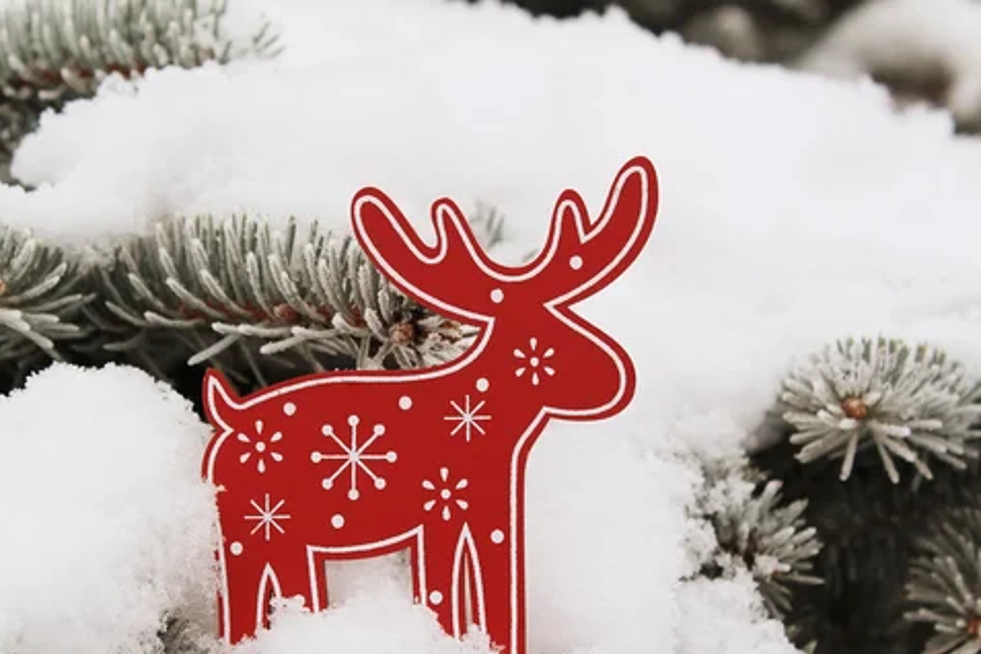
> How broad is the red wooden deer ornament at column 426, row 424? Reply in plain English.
Just about 80 mm.
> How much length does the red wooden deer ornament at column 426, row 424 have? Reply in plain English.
around 118 mm
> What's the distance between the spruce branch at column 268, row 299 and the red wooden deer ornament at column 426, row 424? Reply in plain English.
40 mm
